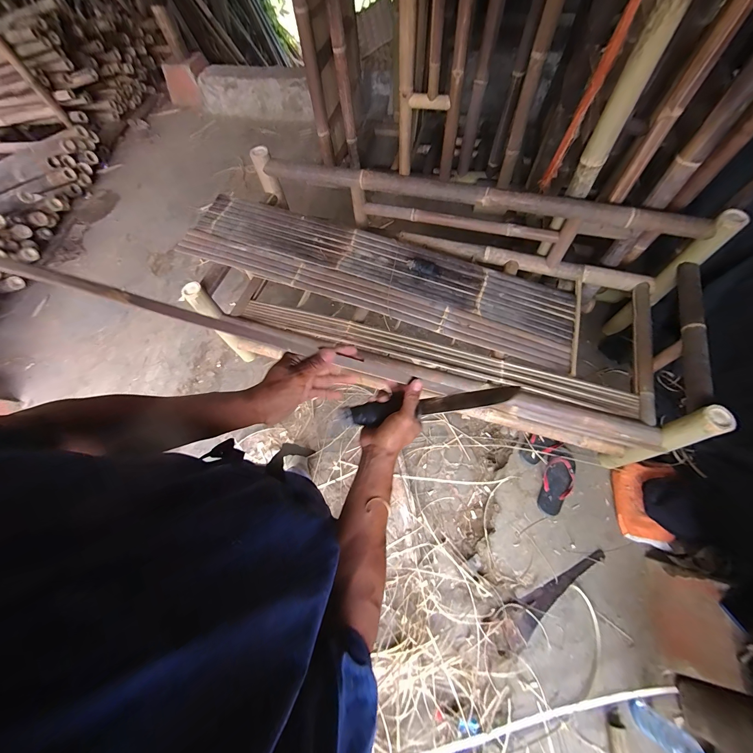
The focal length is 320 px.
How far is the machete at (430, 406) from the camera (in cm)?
49.5
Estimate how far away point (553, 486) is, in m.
1.170
